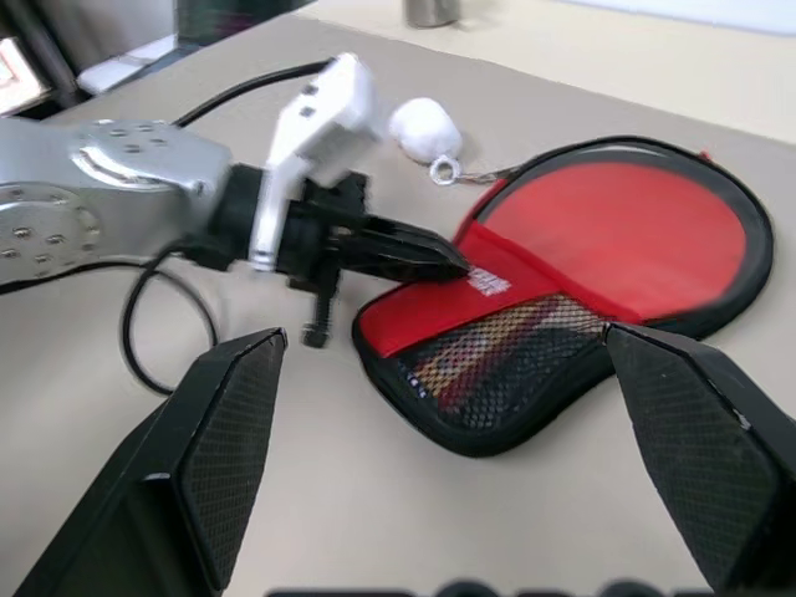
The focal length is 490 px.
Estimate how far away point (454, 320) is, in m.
0.281
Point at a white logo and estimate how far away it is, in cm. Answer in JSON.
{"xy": [485, 282], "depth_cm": 29.7}
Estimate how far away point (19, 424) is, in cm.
30.5
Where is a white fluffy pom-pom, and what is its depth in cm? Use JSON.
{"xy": [424, 129], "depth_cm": 40.3}
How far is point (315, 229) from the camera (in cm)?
24.4
